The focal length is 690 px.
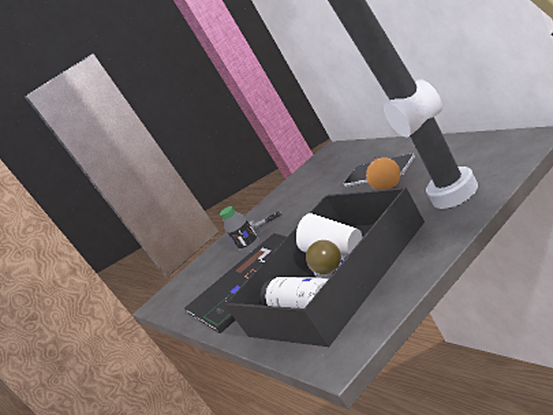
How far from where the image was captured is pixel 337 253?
3.575ft

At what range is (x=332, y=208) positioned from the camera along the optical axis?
1.304m

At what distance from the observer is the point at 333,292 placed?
1028 mm

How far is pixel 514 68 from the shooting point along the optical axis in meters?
1.217

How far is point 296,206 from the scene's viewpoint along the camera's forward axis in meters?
1.534

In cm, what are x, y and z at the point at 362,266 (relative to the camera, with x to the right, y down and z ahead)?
(13.5, 9.3, 107.0)

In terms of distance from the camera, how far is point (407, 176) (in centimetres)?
136.0

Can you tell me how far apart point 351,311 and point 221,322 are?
0.287m

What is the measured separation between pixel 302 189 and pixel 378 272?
21.41 inches

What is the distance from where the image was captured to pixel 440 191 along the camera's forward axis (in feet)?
3.794

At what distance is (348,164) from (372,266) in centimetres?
53.4

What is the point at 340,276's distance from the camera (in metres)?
1.039

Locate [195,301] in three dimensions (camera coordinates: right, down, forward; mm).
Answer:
(-155, 184, 1373)

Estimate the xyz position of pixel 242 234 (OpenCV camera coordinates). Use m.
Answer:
(-0.068, 0.056, 1.447)

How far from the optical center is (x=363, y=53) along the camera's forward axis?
1.100 metres
